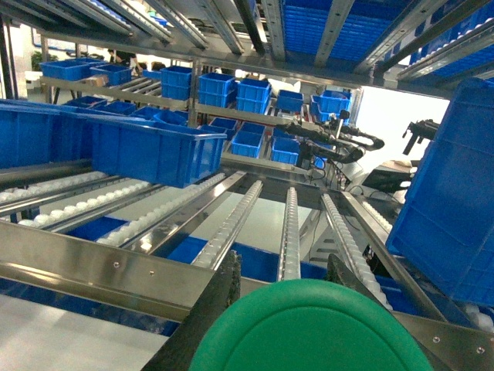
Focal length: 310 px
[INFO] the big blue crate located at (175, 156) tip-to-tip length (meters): 0.44
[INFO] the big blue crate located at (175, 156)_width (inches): 6
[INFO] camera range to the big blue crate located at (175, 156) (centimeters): 90
